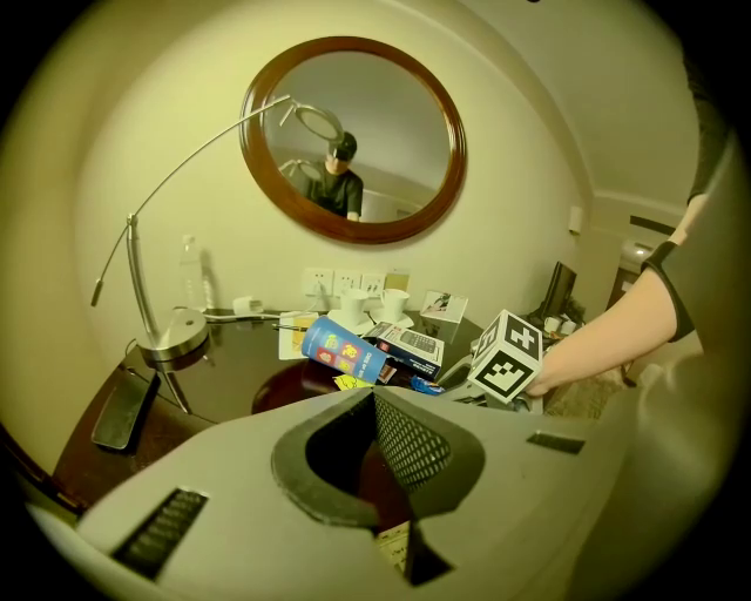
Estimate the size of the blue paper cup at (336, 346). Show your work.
Physical size ≈ 15.4 cm
Opposite edges: (306, 331), (380, 368)
Size in pixels = √((380 - 306)² + (368 - 331)²) = 83 px
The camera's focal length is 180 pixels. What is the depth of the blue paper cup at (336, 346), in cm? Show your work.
Distance = focal length × physical size / size in pixels = 180 × 15.4 / 83 = 33.4 cm
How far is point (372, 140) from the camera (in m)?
0.46
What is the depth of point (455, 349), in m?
0.49
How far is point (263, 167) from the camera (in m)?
0.37
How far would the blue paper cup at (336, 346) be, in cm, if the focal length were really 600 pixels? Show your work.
Distance = focal length × physical size / size in pixels = 600 × 15.4 / 83 = 111.3 cm
